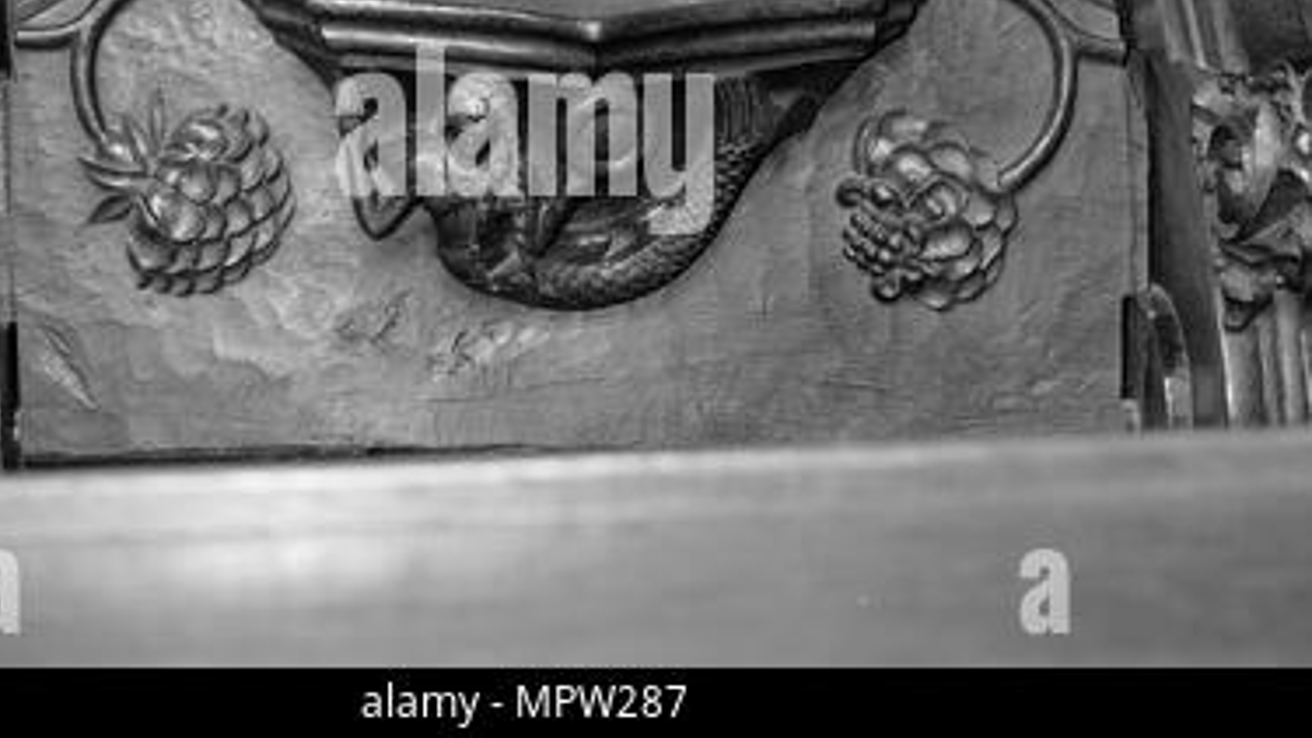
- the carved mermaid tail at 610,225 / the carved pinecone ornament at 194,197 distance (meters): 0.23
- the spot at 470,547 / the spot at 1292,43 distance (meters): 0.76
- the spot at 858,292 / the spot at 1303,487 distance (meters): 0.65
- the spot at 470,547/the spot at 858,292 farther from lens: spot at 858,292
